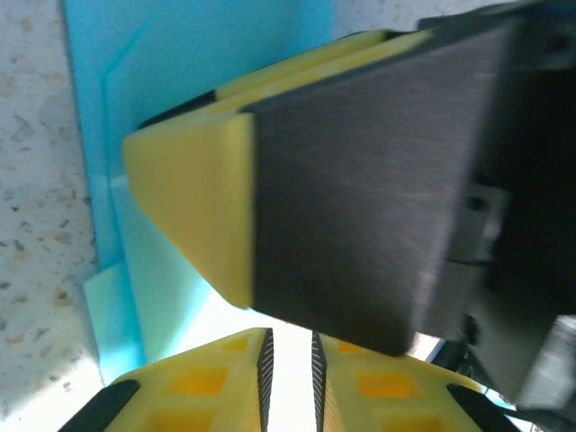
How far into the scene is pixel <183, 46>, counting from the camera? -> about 91 millimeters
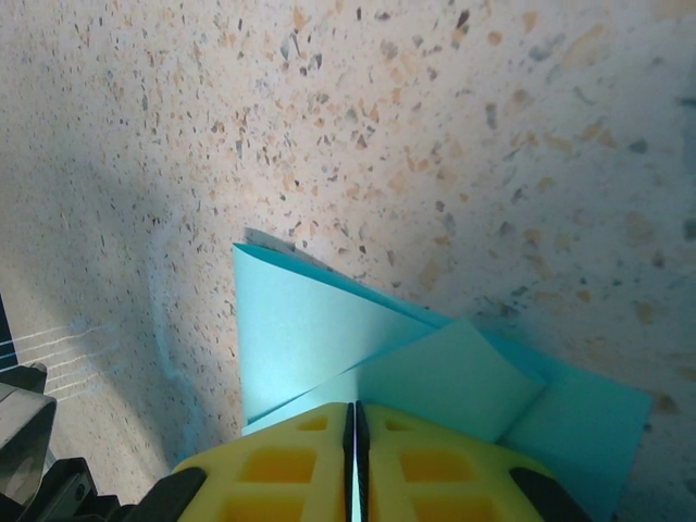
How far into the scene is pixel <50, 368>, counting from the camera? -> about 367 millimeters
